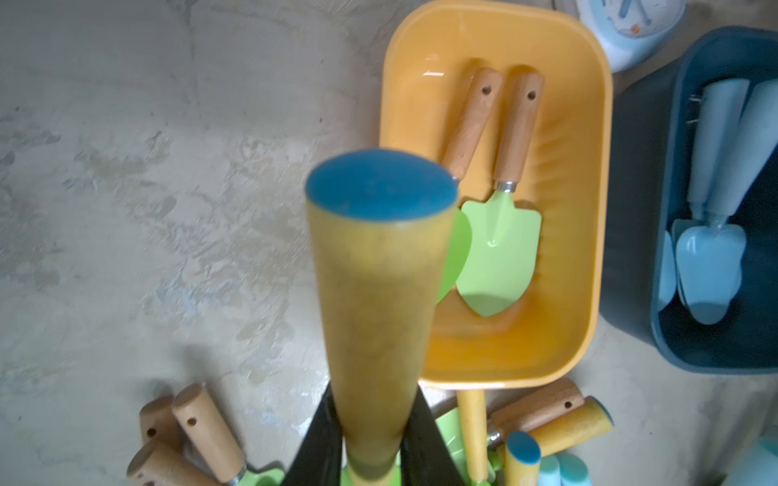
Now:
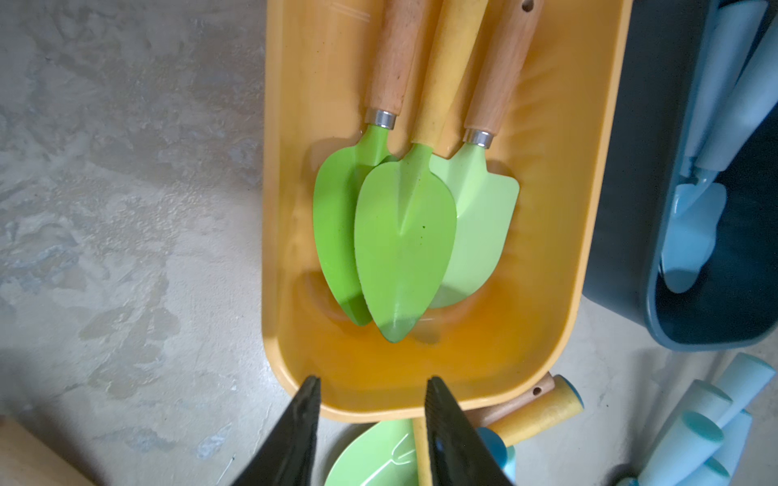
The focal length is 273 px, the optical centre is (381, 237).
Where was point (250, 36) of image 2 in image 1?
[344, 145]
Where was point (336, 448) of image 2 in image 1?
hidden
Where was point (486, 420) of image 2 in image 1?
[525, 428]
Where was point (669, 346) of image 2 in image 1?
[682, 367]
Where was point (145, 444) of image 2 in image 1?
[267, 418]
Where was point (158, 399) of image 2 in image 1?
[277, 386]
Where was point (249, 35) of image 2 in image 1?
[344, 145]
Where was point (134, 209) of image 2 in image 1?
[272, 256]
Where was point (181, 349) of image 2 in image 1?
[294, 351]
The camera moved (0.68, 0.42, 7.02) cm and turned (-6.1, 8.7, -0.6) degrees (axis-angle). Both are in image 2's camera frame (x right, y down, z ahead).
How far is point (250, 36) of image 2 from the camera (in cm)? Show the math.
In image 1: (344, 145)
Lens distortion: small, but non-square pixels can throw off triangulation
Depth ~ 15.0 cm
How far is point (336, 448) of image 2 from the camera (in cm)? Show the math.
In image 1: hidden, so can't triangulate
Depth ~ 20.0 cm
